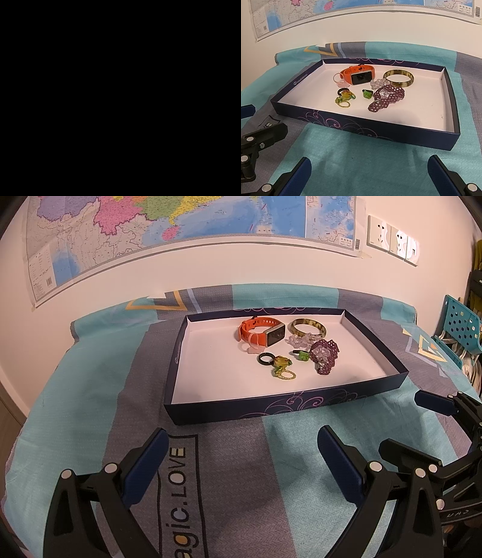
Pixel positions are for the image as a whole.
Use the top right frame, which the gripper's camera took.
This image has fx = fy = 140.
Q: What's the camera depth reading for the dark blue shallow box seen at (368, 129) in meters? Use a full sentence.
A: The distance between the lens and the dark blue shallow box seen at (368, 129) is 0.169 metres.
Q: Compute the norm of the vector from the dark blue shallow box seen at (368, 129) to the orange watch seen at (358, 75). Measure in meters. Use a full sentence.
A: The Euclidean distance from the dark blue shallow box seen at (368, 129) to the orange watch seen at (358, 75) measures 0.134 metres.
Q: Given the orange watch seen at (358, 75) and pixel (439, 97), return the one closer to the camera. Use a full sentence.
A: Of the orange watch seen at (358, 75) and pixel (439, 97), the shallower in depth is pixel (439, 97).
Q: camera to pixel (464, 120) distance pls
Measure in meters. Tell me briefly.
A: The photo places pixel (464, 120) at a depth of 0.175 metres.
